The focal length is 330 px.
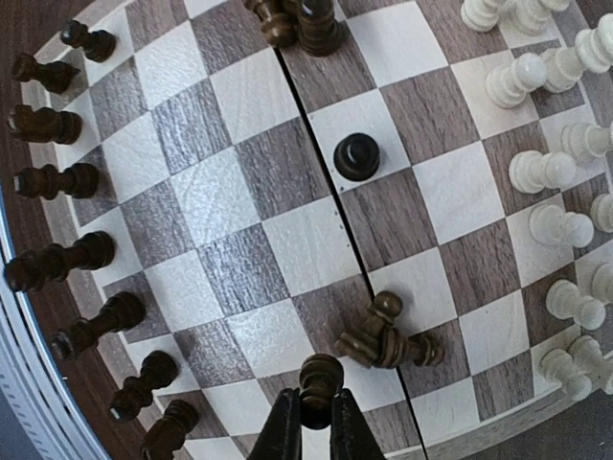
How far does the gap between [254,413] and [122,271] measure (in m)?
0.089

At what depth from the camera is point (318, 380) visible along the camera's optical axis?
0.310ft

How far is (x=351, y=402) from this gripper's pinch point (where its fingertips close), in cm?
1.7

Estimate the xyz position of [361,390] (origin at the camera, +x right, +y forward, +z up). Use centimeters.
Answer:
(2.1, 12.4, -6.8)

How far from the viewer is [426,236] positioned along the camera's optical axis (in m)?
0.113

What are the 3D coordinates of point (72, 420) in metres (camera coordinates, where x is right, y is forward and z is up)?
(-0.199, 0.187, -0.160)

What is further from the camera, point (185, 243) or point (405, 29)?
point (185, 243)

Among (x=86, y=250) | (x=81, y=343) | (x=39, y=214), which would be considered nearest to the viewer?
(x=81, y=343)

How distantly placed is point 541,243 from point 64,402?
13.12 inches

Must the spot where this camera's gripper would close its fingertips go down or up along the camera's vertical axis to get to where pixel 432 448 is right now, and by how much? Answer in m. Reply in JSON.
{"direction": "down", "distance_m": 0.052}

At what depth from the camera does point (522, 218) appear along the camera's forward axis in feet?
0.355

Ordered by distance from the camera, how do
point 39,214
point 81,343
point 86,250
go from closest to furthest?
point 81,343, point 86,250, point 39,214

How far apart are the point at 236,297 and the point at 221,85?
83mm

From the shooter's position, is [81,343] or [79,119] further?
[79,119]

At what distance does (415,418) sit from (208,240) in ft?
0.387

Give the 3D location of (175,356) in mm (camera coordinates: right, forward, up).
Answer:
(-62, 132, -59)

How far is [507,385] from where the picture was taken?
11.7 centimetres

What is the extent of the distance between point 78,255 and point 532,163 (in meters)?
0.177

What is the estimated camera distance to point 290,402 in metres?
0.080

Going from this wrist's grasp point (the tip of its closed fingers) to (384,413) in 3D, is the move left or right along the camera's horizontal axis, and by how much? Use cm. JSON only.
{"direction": "right", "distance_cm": 3.0}

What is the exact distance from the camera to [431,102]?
0.107 meters

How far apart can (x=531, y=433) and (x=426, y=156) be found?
0.188 metres

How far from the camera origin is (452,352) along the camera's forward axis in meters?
0.118

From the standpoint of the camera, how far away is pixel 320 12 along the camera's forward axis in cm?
8.3

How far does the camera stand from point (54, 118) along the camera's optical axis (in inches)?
4.18

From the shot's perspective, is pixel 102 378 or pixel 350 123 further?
pixel 102 378

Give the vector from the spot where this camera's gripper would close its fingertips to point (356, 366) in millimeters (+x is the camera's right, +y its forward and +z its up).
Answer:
(17, 30, -1)
